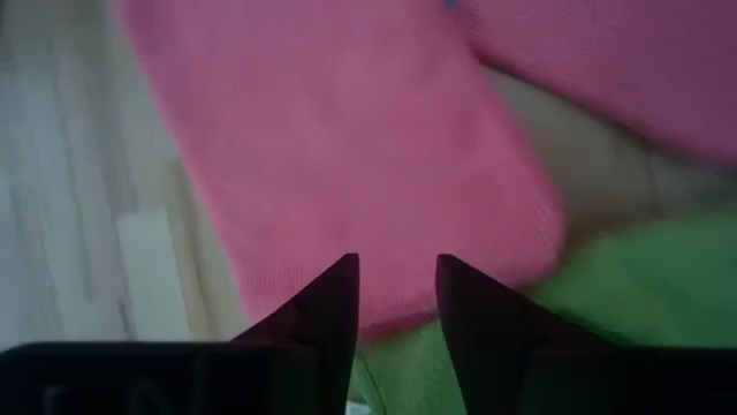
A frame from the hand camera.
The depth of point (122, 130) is 21.3 cm.
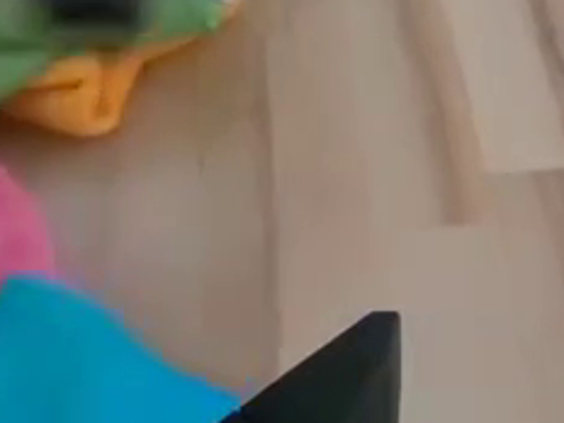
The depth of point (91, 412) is 26.8 cm.
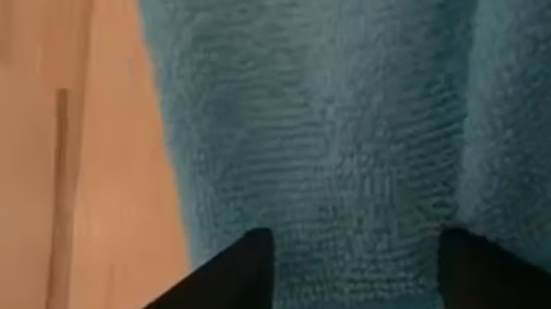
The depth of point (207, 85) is 12.4 cm.
